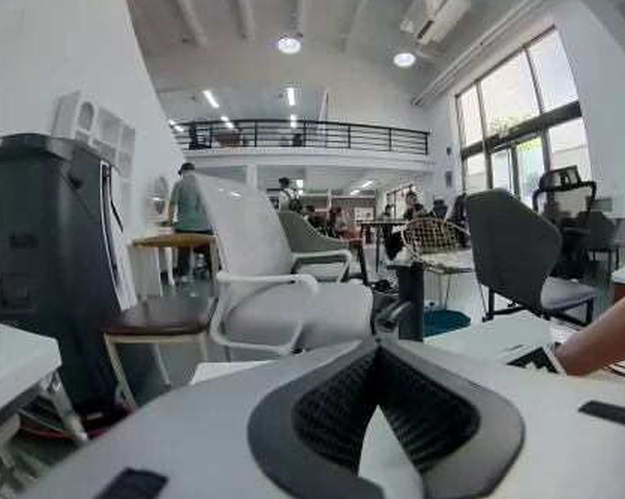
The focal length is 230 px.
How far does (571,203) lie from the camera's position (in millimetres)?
855

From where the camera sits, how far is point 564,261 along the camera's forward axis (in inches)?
30.54

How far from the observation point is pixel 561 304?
461 mm

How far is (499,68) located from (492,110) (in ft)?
3.032

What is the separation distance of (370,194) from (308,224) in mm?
5307

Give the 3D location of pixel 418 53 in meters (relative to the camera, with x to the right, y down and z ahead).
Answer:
(2.052, -4.296, 3.519)

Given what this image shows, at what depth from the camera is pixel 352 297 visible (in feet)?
2.599

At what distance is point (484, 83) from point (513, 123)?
1.305 meters

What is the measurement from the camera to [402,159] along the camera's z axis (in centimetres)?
507.3

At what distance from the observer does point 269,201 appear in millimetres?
1077

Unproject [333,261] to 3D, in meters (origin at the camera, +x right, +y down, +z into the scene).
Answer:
(0.098, 0.059, 1.095)

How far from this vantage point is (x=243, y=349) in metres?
0.690

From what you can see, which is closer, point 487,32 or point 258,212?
point 258,212

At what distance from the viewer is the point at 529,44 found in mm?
1836

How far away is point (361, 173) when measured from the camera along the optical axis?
5.540 meters

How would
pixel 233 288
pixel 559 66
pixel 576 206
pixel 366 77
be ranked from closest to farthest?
pixel 233 288, pixel 576 206, pixel 559 66, pixel 366 77

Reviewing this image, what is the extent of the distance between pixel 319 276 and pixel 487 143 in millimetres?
4833

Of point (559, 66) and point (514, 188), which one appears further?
point (514, 188)

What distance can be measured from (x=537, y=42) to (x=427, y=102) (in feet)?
10.204

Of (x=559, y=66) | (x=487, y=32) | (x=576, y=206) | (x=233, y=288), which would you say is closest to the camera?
(x=233, y=288)

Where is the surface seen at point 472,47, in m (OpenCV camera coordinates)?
(2.747, -3.839, 2.578)

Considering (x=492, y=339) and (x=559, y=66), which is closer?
(x=492, y=339)

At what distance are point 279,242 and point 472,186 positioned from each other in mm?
5100
